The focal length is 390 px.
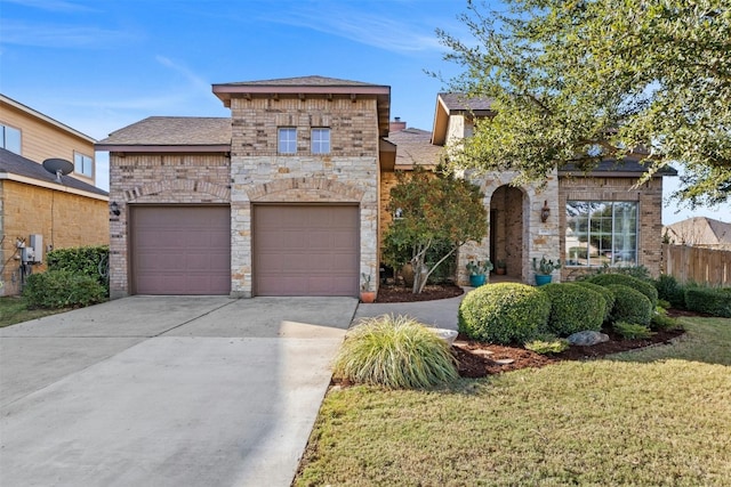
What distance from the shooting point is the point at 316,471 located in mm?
2668

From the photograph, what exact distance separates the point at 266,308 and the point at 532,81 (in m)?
6.70

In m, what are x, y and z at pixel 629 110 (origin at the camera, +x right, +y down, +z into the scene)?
(3.67, -1.85, 5.36)

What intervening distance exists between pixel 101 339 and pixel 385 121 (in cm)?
875

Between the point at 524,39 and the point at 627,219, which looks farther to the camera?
the point at 627,219

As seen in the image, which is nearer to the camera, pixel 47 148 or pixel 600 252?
pixel 600 252

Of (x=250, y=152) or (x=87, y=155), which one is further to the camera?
(x=87, y=155)

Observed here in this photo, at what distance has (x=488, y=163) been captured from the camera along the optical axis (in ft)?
20.1

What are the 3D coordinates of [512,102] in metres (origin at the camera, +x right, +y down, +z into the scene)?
(2.13, -2.05, 5.60)

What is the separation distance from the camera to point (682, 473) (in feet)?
8.61

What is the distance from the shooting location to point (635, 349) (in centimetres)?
549

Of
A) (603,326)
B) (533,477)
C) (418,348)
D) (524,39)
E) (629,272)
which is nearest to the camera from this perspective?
(533,477)

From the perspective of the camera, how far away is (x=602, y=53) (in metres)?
3.79

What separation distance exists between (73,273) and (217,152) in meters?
4.66

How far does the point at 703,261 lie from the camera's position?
11.8m

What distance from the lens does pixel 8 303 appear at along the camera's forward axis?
9.36 m

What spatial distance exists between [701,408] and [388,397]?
2.93 m

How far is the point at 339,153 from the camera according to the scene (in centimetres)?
991

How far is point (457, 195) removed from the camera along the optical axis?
9.58 metres

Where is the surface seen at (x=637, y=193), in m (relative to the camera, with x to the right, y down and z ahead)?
(8.72, -1.61, 12.37)

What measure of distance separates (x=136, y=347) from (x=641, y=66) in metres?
7.03

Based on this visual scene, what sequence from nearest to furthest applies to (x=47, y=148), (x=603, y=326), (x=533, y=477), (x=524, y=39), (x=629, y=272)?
1. (x=533, y=477)
2. (x=524, y=39)
3. (x=603, y=326)
4. (x=629, y=272)
5. (x=47, y=148)

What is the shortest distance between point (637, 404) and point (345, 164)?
782 cm
